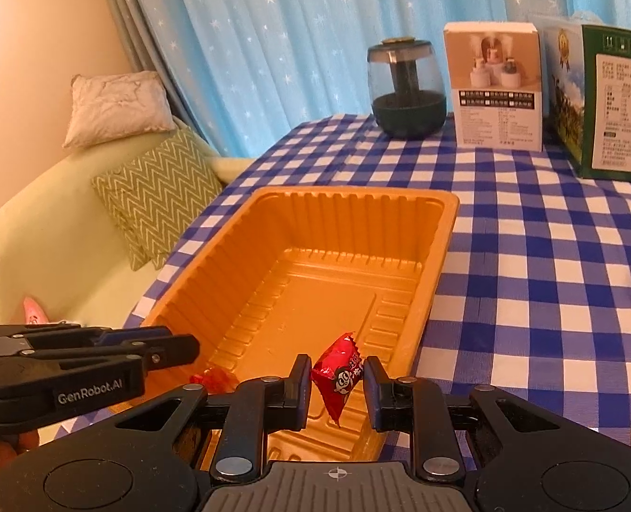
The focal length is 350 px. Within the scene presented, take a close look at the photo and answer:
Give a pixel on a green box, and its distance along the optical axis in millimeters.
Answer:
(607, 99), 274 millimeters

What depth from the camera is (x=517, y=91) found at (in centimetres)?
38.8

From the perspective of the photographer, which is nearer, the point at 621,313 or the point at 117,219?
the point at 621,313

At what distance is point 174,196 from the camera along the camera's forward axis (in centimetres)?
112.0

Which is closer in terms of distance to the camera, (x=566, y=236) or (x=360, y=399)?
(x=360, y=399)

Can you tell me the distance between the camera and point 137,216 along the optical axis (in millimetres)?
1074

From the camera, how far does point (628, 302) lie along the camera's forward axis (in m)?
0.212

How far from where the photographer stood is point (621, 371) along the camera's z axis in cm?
17.5

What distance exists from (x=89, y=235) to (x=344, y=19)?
1058mm

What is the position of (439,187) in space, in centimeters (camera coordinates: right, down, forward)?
(15.0, -8.6, 40.9)

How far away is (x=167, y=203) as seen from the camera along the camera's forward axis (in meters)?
1.107

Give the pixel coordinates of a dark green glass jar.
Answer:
(407, 88)

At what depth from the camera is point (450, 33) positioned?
15.07 inches

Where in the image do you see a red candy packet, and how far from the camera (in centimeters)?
[338, 372], 13.1 centimeters

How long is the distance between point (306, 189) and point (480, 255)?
182 mm

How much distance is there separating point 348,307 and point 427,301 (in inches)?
4.26

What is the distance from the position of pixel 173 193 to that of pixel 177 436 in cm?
117.5

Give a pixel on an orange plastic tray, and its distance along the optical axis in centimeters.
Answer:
[436, 254], 23.6 centimeters

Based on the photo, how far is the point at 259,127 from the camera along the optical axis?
47.88 inches

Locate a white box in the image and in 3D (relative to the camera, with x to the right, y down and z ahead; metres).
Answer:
[497,86], at (0.243, -0.238, 0.399)

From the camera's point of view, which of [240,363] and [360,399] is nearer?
[360,399]

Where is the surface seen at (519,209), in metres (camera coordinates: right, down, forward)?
(0.219, -0.054, 0.337)
